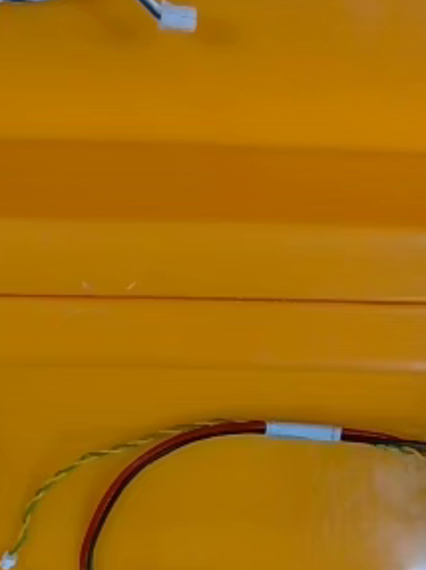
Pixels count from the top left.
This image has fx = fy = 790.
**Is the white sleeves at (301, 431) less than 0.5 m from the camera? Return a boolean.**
true

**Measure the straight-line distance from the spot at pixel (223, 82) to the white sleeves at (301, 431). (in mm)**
102 mm

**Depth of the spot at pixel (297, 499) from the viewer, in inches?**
9.7 in

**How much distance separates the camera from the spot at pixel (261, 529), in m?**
0.249 m

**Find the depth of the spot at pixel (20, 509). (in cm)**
23.8 cm

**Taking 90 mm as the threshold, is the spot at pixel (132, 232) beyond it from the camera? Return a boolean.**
true

